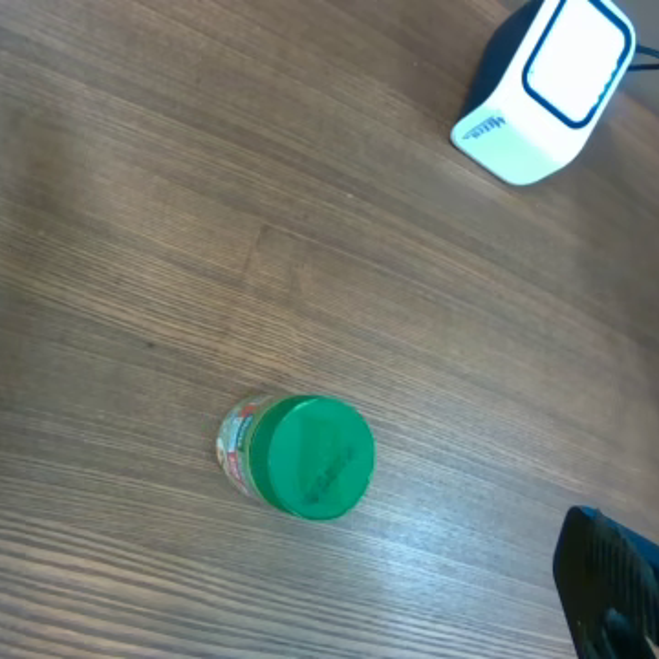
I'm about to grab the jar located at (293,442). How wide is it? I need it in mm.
61 mm
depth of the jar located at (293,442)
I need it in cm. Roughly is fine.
31 cm
